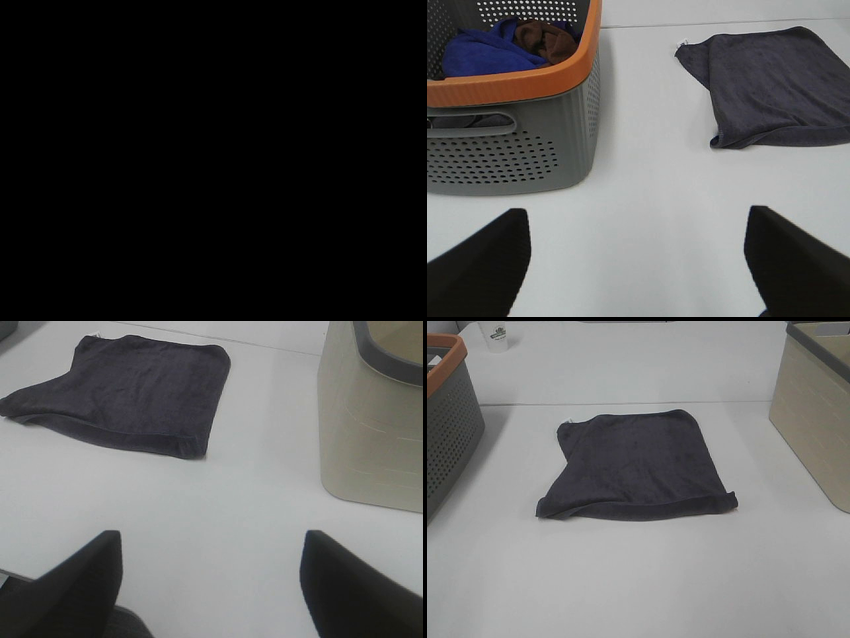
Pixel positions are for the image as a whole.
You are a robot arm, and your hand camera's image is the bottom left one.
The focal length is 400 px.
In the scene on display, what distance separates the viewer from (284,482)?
17.96 inches

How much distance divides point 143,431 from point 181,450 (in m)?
0.060

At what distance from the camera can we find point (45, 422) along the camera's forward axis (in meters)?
0.511

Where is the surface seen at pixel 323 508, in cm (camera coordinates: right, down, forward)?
(12.2, 2.9, 43.2)

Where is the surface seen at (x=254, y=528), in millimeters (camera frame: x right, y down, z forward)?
(46, 48, 411)

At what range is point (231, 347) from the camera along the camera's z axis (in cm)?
63.1

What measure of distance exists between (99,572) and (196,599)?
0.272m

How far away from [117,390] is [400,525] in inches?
15.66

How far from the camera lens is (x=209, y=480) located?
0.456 metres

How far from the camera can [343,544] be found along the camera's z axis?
0.401 metres

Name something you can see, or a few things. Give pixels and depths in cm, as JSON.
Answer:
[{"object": "towel", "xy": [133, 390], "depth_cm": 56.2}]

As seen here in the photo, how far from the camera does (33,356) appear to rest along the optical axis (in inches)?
24.30

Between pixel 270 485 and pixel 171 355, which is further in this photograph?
pixel 171 355

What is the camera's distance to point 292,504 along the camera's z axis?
43.5 cm

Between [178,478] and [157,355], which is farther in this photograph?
[157,355]

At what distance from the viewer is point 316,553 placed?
0.108 meters

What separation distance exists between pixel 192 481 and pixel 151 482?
4.7cm
